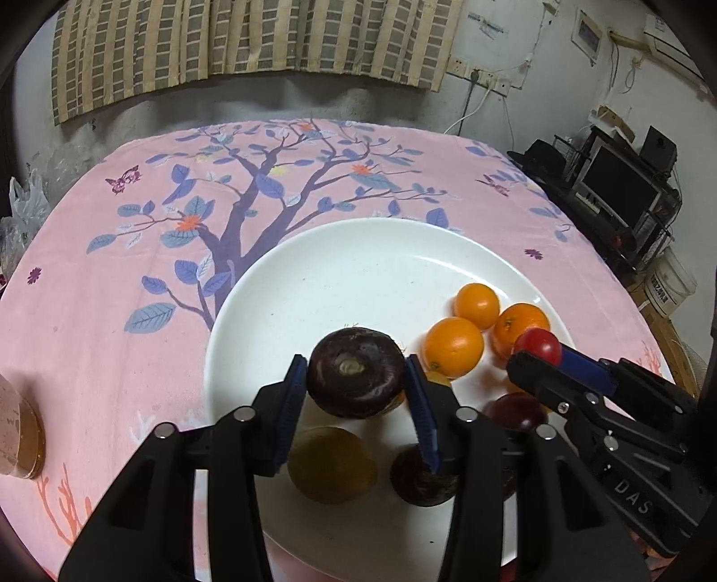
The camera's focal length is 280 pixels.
What distance is there between the glossy white ceramic plate at (314, 287) and the surface at (165, 116)?
It comes to 99.9 centimeters.

Distance of the glossy white ceramic plate at (314, 287) from the lens?
Its depth is about 19.5 centimeters.

What is the distance between the surface at (457, 431) and the surface at (583, 244), measured point to point?
That's roughly 47.9 centimeters.

Camera-to-surface at (457, 431) range?
7.2 centimeters, roughly.

